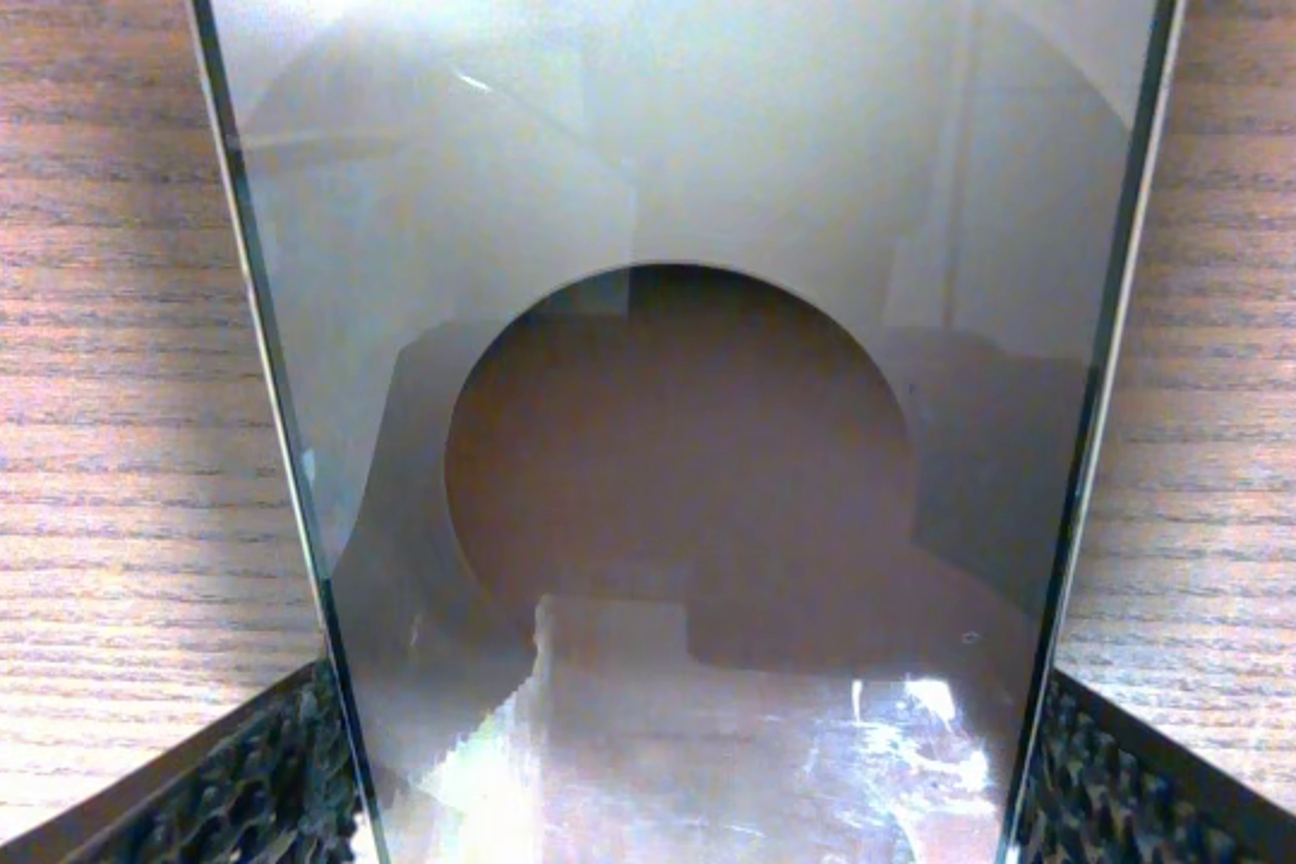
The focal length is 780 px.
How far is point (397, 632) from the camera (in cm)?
8.5
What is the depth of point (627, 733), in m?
0.09
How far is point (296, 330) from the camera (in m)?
0.07
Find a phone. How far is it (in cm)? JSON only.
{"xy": [685, 250], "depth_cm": 7.0}
